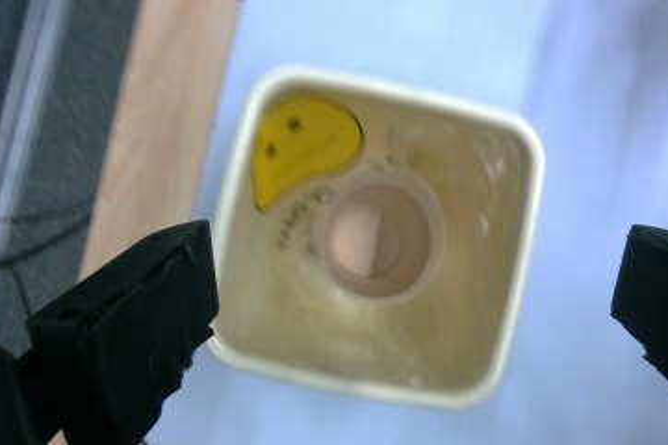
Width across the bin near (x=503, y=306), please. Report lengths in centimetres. 15.7 cm
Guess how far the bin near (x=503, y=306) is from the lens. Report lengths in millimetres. 209 mm
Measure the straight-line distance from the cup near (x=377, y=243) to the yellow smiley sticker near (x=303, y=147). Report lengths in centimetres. 12.2 cm
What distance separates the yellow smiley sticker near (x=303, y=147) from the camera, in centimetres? 24.7 cm
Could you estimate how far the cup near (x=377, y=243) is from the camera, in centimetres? 34.1 cm
